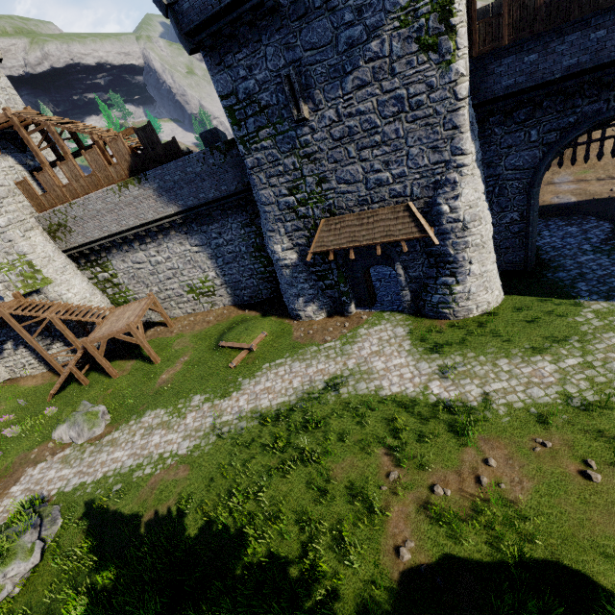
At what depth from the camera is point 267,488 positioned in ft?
35.6

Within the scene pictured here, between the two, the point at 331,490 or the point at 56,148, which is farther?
the point at 56,148

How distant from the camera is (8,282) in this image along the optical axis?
66.0 ft

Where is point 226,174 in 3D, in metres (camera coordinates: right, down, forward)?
(-4.58, -7.51, 17.36)

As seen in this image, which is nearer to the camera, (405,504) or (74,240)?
(405,504)

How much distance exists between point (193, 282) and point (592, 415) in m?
22.0

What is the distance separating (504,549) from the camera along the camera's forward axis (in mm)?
7484

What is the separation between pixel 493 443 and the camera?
970 cm

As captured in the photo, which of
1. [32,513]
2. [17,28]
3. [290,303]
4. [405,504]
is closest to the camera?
[405,504]

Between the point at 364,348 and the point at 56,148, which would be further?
the point at 56,148

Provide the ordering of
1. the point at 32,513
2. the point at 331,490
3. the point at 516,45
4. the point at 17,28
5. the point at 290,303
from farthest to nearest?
the point at 17,28, the point at 290,303, the point at 32,513, the point at 516,45, the point at 331,490

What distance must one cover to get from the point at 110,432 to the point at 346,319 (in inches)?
551

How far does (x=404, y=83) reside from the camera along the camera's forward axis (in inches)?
434

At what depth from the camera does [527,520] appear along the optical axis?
791 cm

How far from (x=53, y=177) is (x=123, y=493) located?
19.3 metres

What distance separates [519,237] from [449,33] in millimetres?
9910

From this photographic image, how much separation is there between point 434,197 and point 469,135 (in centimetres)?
237

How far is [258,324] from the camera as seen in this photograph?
20.0m

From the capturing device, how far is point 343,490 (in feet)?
32.7

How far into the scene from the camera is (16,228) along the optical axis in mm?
19047

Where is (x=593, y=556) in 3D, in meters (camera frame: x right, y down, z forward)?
(6.53, 5.69, 7.02)

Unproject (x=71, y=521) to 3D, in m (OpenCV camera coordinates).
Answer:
(-9.46, 8.58, 12.34)

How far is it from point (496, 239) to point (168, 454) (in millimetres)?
19011
